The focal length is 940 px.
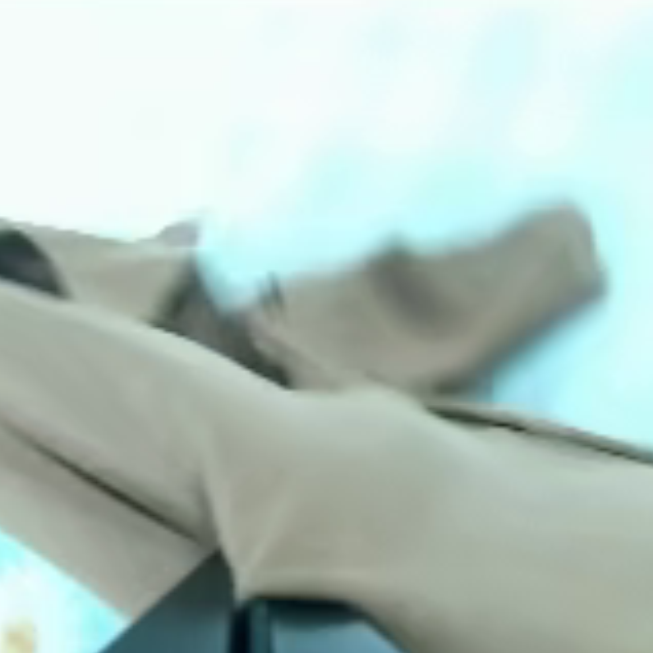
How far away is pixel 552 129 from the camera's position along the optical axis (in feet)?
1.76

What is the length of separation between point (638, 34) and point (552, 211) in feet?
0.33

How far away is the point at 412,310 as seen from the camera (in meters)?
0.55

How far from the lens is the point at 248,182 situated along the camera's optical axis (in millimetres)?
632

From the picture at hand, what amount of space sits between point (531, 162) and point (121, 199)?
0.29 m

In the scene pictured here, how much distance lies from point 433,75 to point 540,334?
0.569ft

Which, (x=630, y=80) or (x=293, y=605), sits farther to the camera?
(x=630, y=80)

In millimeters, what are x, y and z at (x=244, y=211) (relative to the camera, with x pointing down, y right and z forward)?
(-76, -55, 627)

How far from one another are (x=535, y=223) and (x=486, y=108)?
0.08 meters

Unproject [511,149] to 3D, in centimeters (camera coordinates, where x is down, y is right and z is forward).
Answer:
(-9.9, 10.3, 55.3)

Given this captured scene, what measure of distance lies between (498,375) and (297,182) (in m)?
0.19

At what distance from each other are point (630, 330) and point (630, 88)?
12.9 cm

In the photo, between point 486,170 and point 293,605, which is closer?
point 293,605

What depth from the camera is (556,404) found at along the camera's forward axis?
500 millimetres

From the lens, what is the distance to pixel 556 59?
545 millimetres

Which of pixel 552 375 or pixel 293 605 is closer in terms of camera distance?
pixel 293 605

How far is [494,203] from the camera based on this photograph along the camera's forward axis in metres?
0.55

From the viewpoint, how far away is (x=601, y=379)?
1.621ft

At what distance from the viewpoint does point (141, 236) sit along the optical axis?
0.66 m

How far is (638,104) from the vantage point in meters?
0.52

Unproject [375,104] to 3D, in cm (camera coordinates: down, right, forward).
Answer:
(-13.6, 3.0, 59.6)
